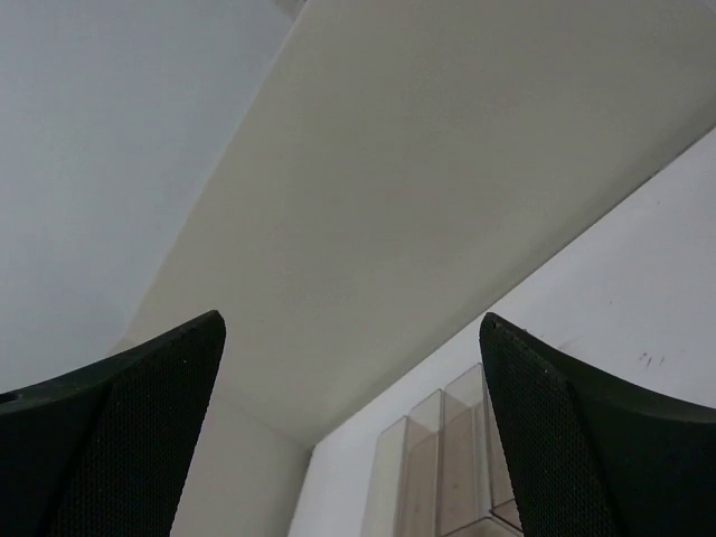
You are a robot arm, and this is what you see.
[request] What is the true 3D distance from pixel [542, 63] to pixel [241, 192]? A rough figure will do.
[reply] 53 cm
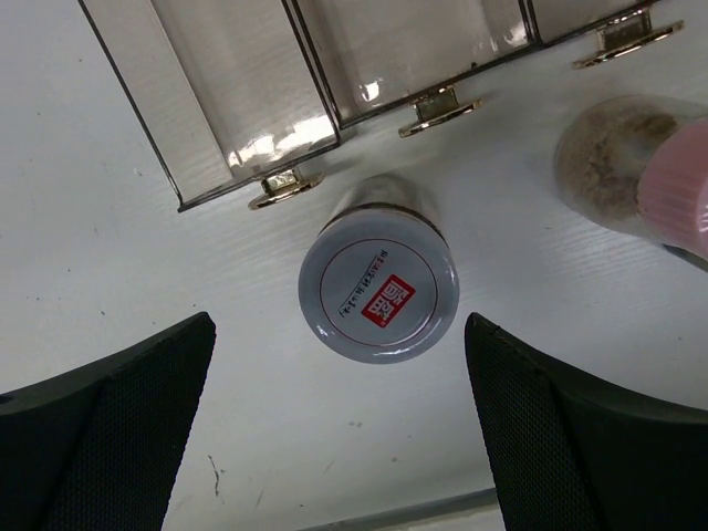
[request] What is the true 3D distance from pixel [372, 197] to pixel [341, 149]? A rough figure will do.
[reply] 6 cm
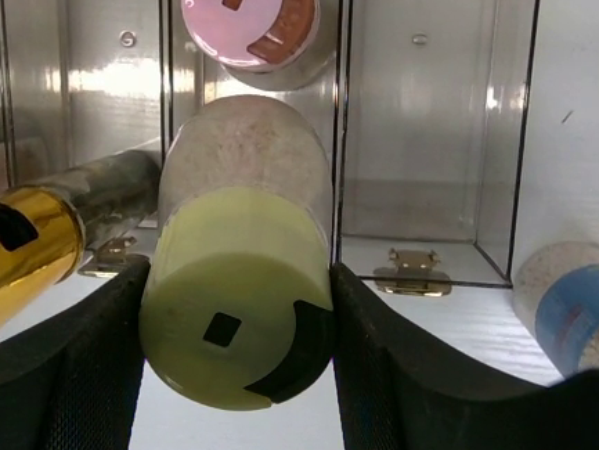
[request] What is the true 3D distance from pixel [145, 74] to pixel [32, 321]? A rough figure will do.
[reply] 18 cm
